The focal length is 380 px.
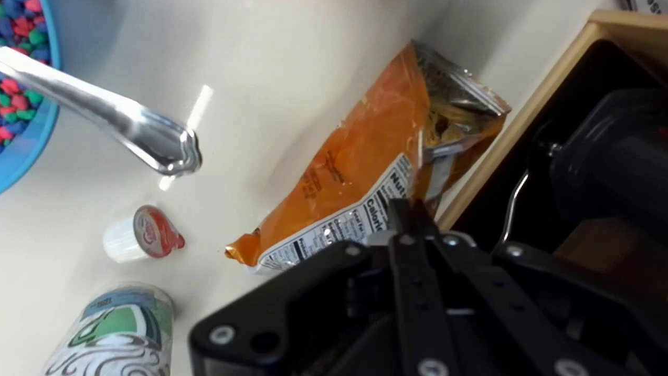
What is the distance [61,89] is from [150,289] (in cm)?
18.2

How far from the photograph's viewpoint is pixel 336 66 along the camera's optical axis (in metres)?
0.240

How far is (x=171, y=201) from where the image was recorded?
26.6 cm

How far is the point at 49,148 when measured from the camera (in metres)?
0.237

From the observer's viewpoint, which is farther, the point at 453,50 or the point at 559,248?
the point at 559,248

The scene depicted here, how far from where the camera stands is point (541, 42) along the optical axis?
0.825ft

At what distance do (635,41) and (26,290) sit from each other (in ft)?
1.432

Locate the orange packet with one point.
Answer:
[359, 157]

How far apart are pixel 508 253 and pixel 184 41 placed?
7.86 inches

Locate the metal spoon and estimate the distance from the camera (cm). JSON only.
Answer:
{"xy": [122, 114], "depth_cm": 15.9}

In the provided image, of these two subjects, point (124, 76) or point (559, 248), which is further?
point (559, 248)

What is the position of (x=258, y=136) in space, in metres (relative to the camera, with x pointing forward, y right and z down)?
(0.253, -0.049, -0.034)

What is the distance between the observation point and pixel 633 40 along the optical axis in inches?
8.90

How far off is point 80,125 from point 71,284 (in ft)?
0.423

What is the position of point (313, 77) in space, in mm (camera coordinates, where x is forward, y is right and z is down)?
(241, -13, -69)

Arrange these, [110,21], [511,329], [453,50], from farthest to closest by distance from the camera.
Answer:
[453,50]
[110,21]
[511,329]

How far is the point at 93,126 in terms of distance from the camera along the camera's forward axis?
0.234 m

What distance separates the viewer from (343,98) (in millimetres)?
249

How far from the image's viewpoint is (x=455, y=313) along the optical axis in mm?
97
